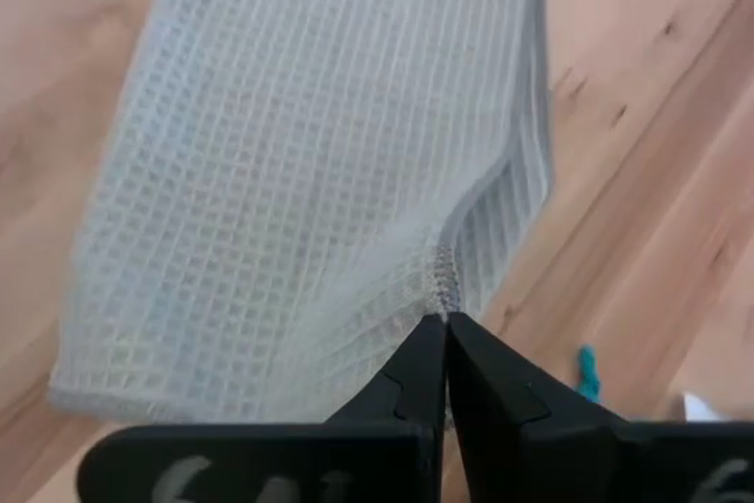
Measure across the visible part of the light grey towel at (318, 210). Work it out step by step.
Real span ≈ 19.8 cm
Opposite edges: (88, 210), (538, 210)
Span in the image = 538 - 88 = 450 px
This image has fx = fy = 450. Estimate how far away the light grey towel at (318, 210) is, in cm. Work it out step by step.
Depth = focal length * real span / span in the image = 450 * 19.8 / 450 = 19.8 cm
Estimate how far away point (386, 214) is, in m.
0.20
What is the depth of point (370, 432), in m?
0.04
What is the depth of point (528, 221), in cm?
21.8
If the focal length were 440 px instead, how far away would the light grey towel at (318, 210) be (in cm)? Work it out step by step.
Depth = focal length * real span / span in the image = 440 * 19.8 / 450 = 19.4 cm
